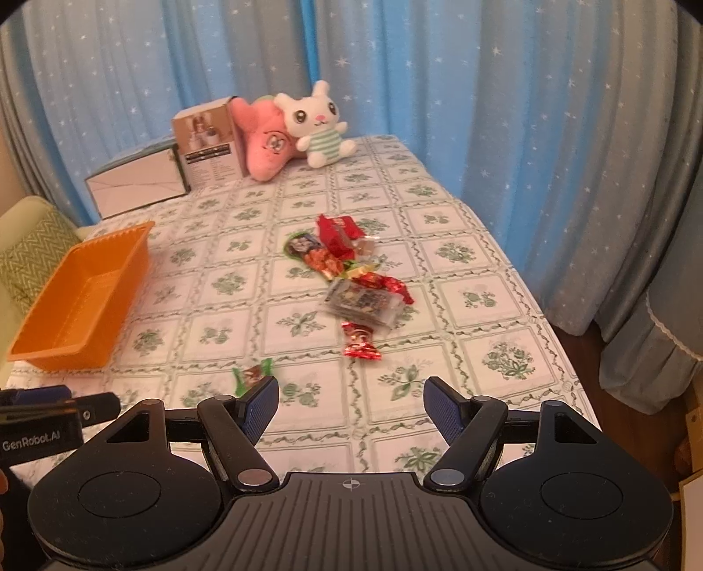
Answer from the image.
The distance from the camera to the point at 545,382 is 10.5 in.
The point at 306,292 lies at roughly 15.4 in from the camera.
From the viewpoint of this photo, the point at 389,135 is 31.3 in away.
Ranking the point at 532,213 and the point at 263,52 by depth, the farther comes out as the point at 532,213.
Measured from the camera, the point at 583,110 is 25.6 in away.
From the viewpoint of this photo, the point at 449,82 is 27.8 in away.
